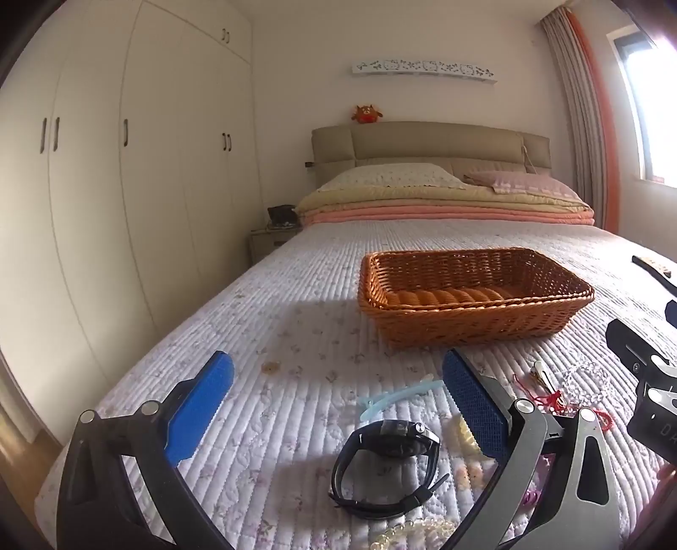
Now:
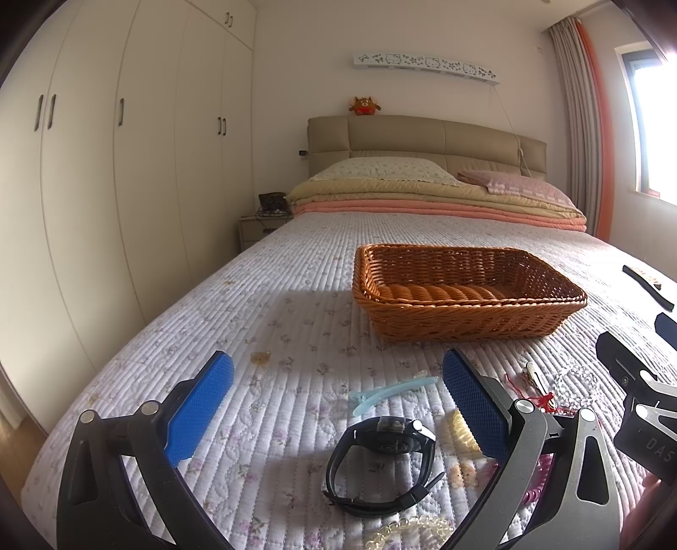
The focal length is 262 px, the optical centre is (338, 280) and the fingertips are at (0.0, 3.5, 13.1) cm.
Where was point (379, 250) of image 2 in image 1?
[385, 257]
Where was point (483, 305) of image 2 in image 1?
[488, 306]
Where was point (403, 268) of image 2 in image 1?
[410, 274]
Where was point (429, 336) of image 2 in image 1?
[436, 340]
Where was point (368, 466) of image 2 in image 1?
[375, 470]
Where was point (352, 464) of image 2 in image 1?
[360, 468]
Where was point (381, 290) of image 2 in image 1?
[388, 297]
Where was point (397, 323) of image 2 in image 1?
[403, 329]
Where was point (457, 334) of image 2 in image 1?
[464, 337]
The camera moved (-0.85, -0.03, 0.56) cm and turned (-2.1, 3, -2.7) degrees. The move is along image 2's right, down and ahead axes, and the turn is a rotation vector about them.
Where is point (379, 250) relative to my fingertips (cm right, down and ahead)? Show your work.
Same point in image 1: (385, 257)
Lens distortion: small
Corrected for the turn = (385, 257) rotated by (2.1, -3, 2.7) degrees = (372, 249)
Disparity in x = 372 - 379 = -7 px, too small to triangulate
Depth ~ 37.3 cm
Right of the camera = (x - centre x) * depth / focal length = (379 - 338) * 37.3 / 262 = 5.8 cm
Down from the camera = (y - centre y) * depth / focal length = (250 - 280) * 37.3 / 262 = -4.3 cm
From the fingertips = (right, down, depth) - fingertips = (5.8, -4.3, 37.3) - (0.0, 3.5, 13.1) = (5.8, -7.8, 24.2) cm
Between the fingers? no
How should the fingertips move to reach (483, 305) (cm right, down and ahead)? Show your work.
Same point in image 1: (488, 306)
Lens distortion: large, but it mostly cancels out here
Corrected for the turn = (488, 306) rotated by (2.1, -3, 2.7) degrees = (469, 302)
Disparity in x = 469 - 483 = -14 px
Pixels from centre = 469 - 338 = 131 px
Depth = (focal length * move right - pixels from centre * move ahead) / disparity = (262 * (-0.85) - 131 * 0.56) / (-14) = (-222.7 - 73.36) / (-14) = -296.06 / (-14) = 21.1 cm
Right of the camera ~ 13.3 cm
Down from the camera ~ 2.3 cm
From the fingertips = (right, down, depth) - fingertips = (13.3, 2.3, 21.1) - (0.0, 3.5, 13.1) = (13.3, -1.2, 8.0) cm
Between the fingers? no
